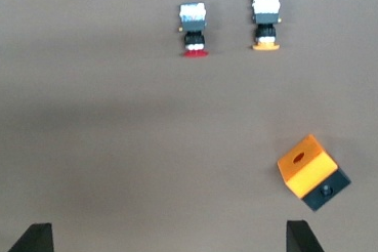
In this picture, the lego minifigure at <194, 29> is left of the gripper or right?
right
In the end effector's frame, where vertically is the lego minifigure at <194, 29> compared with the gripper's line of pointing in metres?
0.09 up
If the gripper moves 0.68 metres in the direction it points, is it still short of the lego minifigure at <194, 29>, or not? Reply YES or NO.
NO
